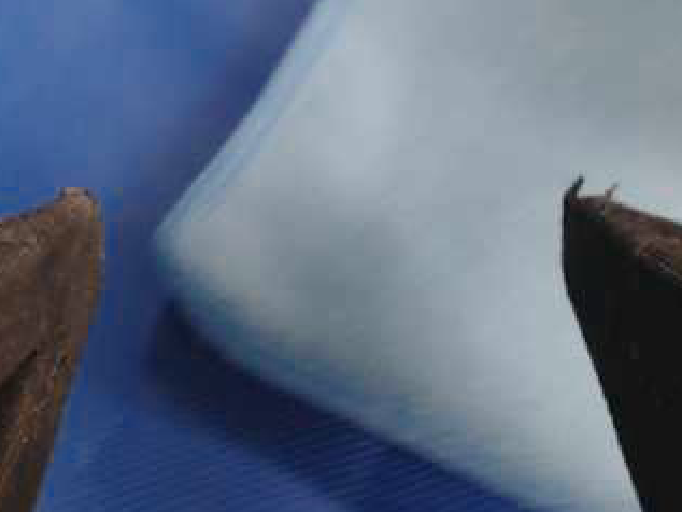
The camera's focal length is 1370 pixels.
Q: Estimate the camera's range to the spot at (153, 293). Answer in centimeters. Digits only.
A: 21.7
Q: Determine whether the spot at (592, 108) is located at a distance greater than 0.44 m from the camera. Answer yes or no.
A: no
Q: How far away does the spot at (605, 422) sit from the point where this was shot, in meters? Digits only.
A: 0.206
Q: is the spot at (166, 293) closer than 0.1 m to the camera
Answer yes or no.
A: no
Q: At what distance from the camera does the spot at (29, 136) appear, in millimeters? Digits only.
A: 229
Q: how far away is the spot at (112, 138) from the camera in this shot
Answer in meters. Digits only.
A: 0.229
